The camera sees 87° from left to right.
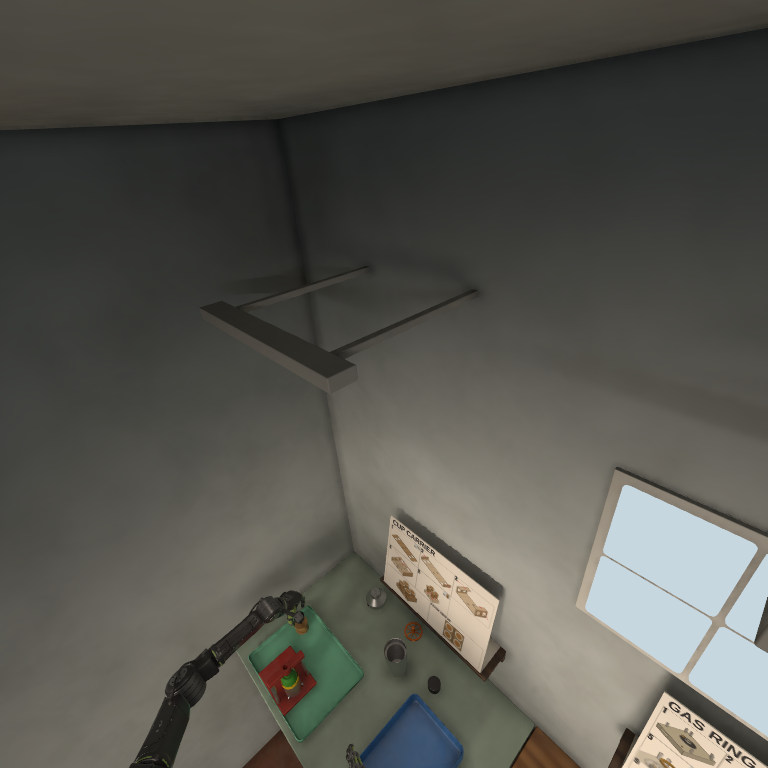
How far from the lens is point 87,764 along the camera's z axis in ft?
4.229

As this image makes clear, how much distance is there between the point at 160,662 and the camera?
1351 millimetres

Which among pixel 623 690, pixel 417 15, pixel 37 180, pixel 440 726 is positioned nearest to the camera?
pixel 417 15

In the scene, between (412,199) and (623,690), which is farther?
(623,690)

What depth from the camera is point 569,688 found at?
108.8 cm

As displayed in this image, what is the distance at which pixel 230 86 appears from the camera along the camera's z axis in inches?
18.44

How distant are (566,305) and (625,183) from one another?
189 mm

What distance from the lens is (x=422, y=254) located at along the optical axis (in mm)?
854

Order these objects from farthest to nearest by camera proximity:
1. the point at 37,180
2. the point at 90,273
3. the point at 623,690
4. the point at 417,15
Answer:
1. the point at 623,690
2. the point at 90,273
3. the point at 37,180
4. the point at 417,15

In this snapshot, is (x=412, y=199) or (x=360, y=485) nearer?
(x=412, y=199)

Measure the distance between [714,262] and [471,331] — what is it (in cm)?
40.9

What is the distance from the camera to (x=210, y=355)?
1.115 metres

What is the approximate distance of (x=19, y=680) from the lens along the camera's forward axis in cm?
105.8

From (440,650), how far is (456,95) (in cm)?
168.8

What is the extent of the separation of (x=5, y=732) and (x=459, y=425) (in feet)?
4.770

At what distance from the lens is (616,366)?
2.124 ft

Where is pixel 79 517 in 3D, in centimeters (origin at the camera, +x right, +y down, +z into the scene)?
(-77.0, 33.8, 102.4)

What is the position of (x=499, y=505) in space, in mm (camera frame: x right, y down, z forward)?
(285, 299, 997)

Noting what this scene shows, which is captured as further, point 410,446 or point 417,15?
point 410,446

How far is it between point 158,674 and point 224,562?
0.420 m

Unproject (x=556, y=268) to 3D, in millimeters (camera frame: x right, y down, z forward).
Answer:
(279, -187, 655)

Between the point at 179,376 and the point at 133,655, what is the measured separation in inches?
36.42

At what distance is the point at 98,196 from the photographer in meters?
0.839
